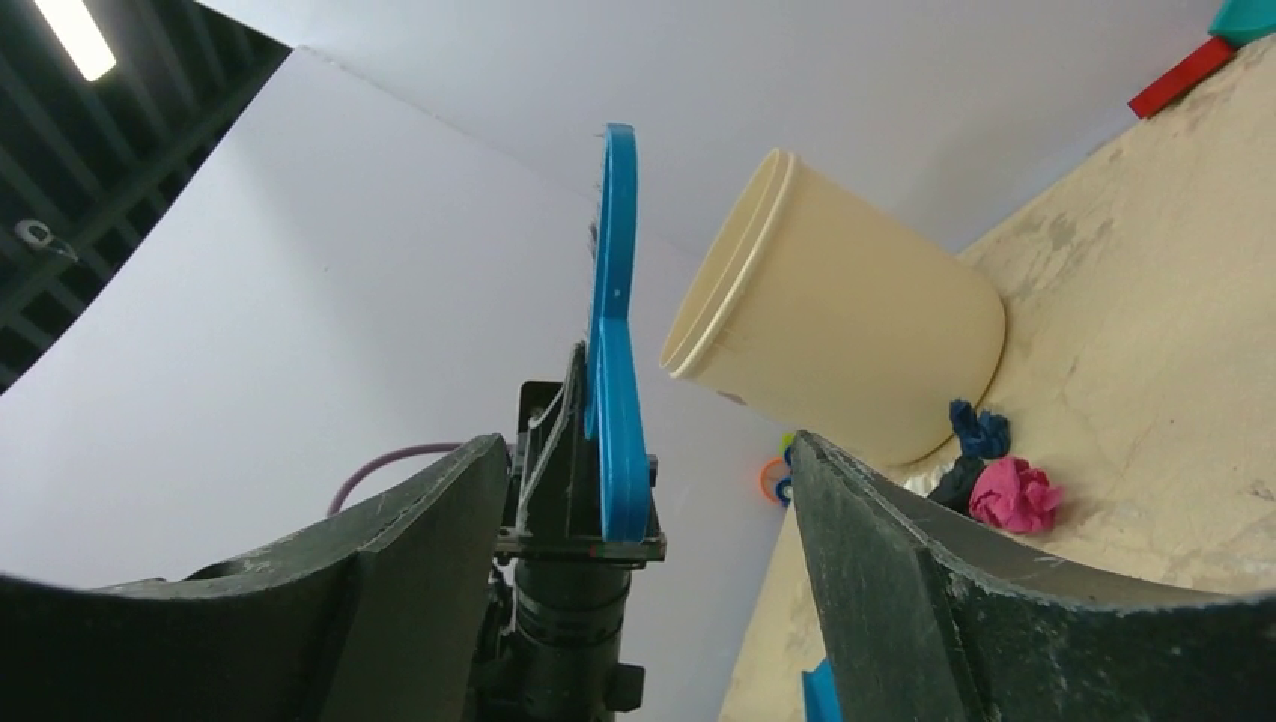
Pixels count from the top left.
(1) Toward which side of the frame must the large beige bucket at (838, 324) be moved to get to the blue handle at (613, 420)? Say left or right.
Solution: left
(2) If the pink scrap were picked up and set down at the blue handle, which way would it have moved across the image: left or right?
Solution: left
(3) With fingers that open to 0.093 metres, is the large beige bucket at (838, 324) narrow enough for the gripper to close around it? Answer yes or no.
Solution: no
(4) which direction in depth does the pink scrap travel to get to the blue handle: farther from the camera or closer to it?
Solution: closer
(5) If someone slid the pink scrap over to the large beige bucket at (838, 324), would it travel up or down in the frame?
Solution: up
